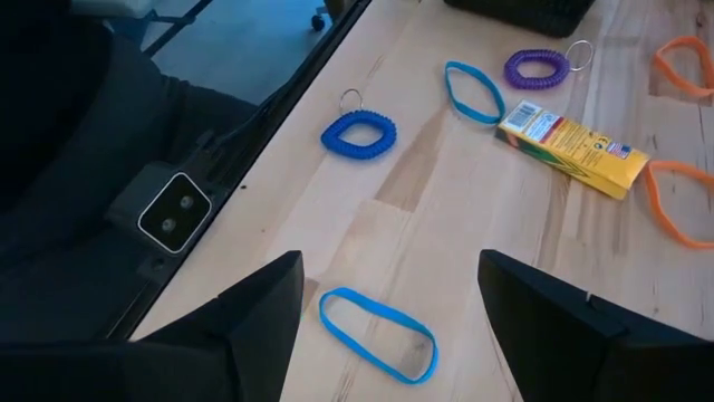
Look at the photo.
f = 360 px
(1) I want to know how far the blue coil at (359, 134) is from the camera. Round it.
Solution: 12 inches
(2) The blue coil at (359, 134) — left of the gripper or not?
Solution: yes
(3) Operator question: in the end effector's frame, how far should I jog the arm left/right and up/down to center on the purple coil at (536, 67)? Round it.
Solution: 6 inches to the right and 2 inches up
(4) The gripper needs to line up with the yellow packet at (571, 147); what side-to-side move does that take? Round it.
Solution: 5 inches to the right
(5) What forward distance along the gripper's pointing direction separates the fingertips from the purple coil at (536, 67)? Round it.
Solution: 10 inches
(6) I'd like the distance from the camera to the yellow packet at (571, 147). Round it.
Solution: 10 inches
